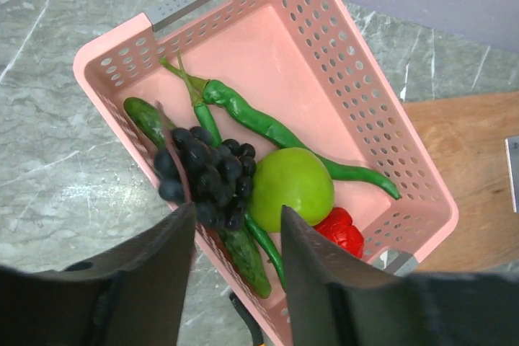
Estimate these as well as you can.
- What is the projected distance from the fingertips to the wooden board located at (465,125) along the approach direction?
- 21.0 centimetres
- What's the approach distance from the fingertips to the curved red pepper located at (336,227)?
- 6.9 centimetres
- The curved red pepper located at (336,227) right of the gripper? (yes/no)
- yes
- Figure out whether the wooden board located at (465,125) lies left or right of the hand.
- right
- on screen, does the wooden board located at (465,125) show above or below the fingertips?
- above
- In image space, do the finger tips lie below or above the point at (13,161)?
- below
